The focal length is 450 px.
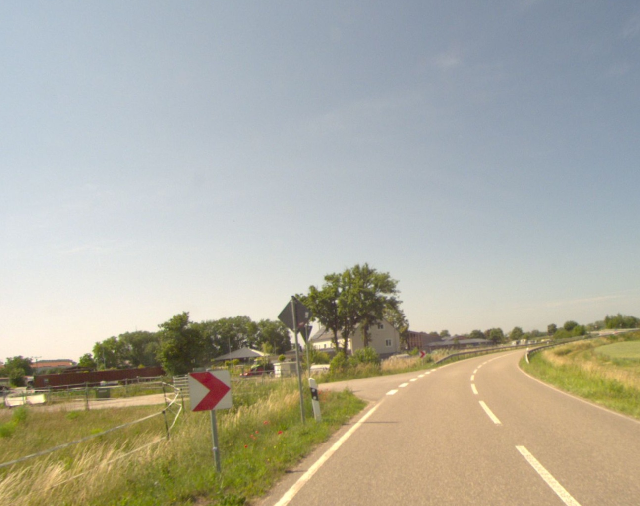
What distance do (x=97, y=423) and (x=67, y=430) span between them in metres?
1.05

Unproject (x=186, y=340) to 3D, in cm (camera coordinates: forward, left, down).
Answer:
(5461, 1444, 1002)

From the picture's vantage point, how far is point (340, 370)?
2896cm

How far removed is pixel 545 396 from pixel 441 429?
6.86 meters

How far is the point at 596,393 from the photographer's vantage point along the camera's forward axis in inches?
458

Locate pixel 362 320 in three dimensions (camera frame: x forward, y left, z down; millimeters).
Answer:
(71019, -7041, 10180)

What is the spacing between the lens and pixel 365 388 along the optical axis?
19202 millimetres

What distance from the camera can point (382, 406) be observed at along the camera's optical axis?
12.4 m

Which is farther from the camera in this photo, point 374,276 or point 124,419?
point 374,276

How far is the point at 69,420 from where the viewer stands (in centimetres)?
2199

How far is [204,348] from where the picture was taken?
56.0 meters

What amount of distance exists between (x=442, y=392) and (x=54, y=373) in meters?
49.2

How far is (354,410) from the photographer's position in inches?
453

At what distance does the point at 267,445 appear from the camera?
768 cm

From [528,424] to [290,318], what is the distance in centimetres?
554

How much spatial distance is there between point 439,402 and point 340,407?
3006mm

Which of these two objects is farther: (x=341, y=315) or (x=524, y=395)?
(x=341, y=315)

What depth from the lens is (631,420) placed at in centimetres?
825

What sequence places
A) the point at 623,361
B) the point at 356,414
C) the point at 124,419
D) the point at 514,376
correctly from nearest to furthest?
the point at 356,414 → the point at 124,419 → the point at 514,376 → the point at 623,361

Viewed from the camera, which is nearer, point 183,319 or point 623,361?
point 623,361

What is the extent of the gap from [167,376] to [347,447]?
143 feet

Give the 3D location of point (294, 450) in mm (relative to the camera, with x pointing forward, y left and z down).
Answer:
(6800, 386, 3010)

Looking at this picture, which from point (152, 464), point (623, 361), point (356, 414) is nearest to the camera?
point (152, 464)
